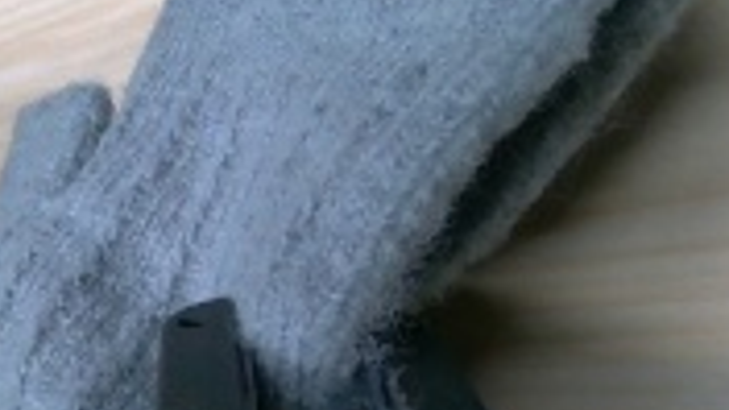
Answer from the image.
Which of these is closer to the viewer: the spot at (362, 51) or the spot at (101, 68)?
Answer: the spot at (362, 51)
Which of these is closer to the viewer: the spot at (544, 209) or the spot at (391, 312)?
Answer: the spot at (391, 312)
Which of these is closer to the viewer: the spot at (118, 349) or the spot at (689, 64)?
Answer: the spot at (118, 349)
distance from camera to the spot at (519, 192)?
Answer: approx. 10.1 centimetres
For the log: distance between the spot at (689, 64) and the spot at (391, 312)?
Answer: approx. 5.7 centimetres
